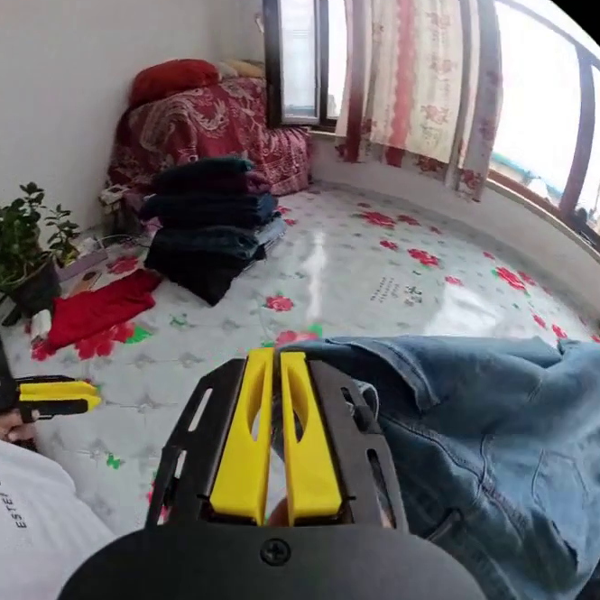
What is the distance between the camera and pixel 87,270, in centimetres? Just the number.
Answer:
79.0
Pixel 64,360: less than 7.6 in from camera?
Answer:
No.
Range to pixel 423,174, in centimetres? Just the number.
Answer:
137.5
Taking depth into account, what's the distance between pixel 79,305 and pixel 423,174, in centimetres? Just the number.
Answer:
177.5
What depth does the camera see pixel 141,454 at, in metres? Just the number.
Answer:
0.334
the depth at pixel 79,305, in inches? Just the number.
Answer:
23.5
